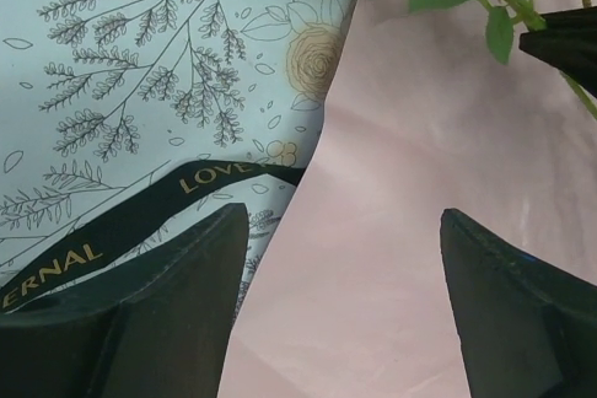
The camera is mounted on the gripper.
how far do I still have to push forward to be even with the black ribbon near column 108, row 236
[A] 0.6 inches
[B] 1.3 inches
B
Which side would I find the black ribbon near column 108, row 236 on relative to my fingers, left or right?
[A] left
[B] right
A
